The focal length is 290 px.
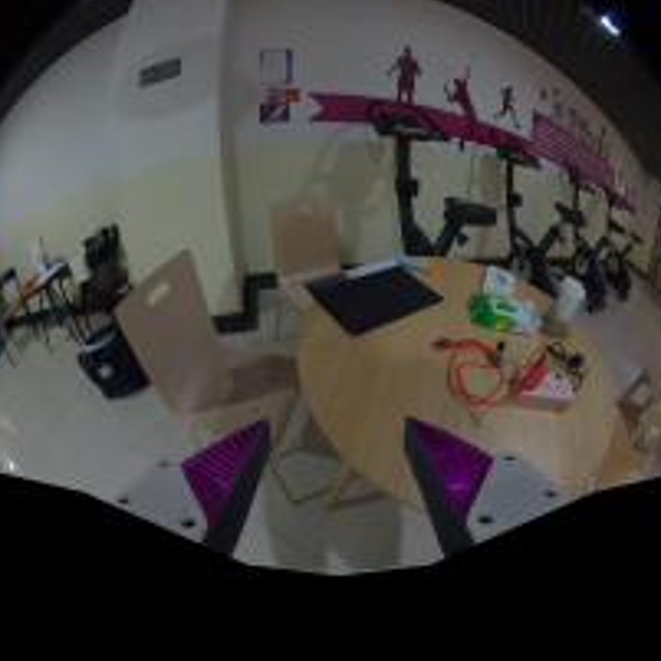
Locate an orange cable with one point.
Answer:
(471,369)

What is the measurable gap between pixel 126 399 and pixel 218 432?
3.247ft

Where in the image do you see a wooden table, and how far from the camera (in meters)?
(383, 360), 0.601 meters

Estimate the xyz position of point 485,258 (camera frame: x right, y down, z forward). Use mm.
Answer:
(1597, -733, 2603)

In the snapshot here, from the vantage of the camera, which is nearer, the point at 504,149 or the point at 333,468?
the point at 333,468

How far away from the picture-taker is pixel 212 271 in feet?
5.202

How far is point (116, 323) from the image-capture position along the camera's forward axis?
133.1cm

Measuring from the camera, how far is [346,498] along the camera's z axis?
106.5 centimetres

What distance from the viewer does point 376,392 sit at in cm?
53.5

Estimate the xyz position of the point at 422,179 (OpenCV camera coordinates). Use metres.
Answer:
(0.733, -1.203, 1.987)

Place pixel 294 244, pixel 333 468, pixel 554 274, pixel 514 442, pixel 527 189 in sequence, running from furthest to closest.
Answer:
1. pixel 554 274
2. pixel 527 189
3. pixel 294 244
4. pixel 333 468
5. pixel 514 442

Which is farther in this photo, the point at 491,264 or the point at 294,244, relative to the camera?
the point at 491,264

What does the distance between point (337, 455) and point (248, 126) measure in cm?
198.9

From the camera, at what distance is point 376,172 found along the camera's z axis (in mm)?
1886

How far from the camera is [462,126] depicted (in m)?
1.711

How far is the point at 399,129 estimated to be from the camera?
1318 millimetres

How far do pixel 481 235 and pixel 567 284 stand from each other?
2144mm

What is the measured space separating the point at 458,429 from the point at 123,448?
1.547 metres

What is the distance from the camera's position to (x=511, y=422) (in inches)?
18.19
